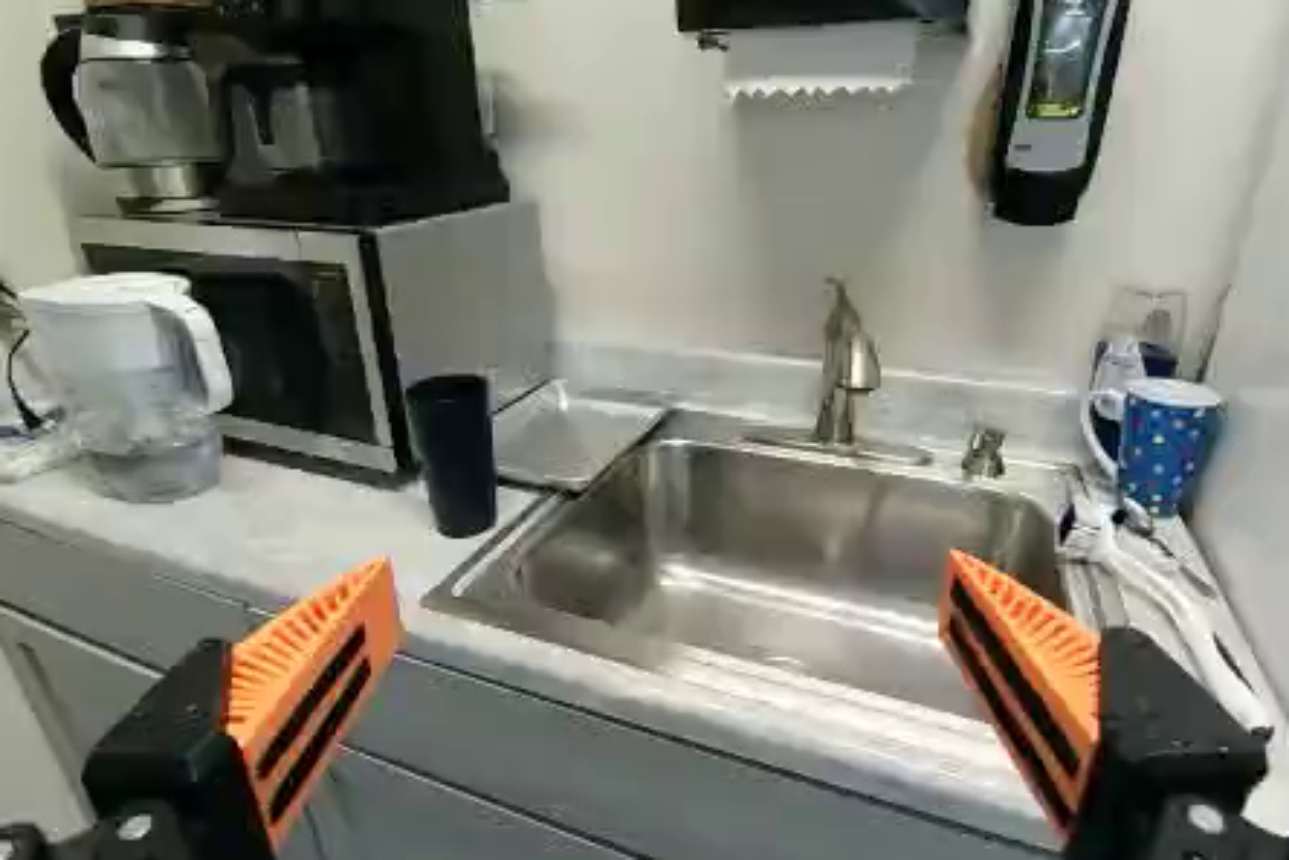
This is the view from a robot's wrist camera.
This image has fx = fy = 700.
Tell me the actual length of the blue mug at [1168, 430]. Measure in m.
0.158 metres
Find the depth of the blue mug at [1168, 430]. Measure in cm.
76.1 centimetres
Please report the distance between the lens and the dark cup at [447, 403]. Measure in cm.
74.4 centimetres
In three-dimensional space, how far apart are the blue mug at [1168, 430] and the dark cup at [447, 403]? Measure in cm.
78.5 centimetres
